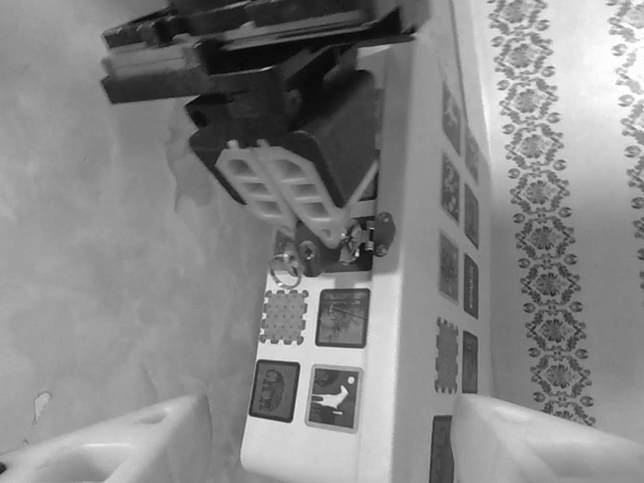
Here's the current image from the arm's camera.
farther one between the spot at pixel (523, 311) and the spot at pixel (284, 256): The spot at pixel (523, 311).
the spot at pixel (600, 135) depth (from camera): 0.523 metres.
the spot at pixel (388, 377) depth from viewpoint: 0.191 metres.
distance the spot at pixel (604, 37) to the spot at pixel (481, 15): 0.158 metres.
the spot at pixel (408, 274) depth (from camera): 0.213 metres.
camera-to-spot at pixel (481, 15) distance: 0.600 metres.
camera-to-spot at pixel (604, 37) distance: 0.518 metres.
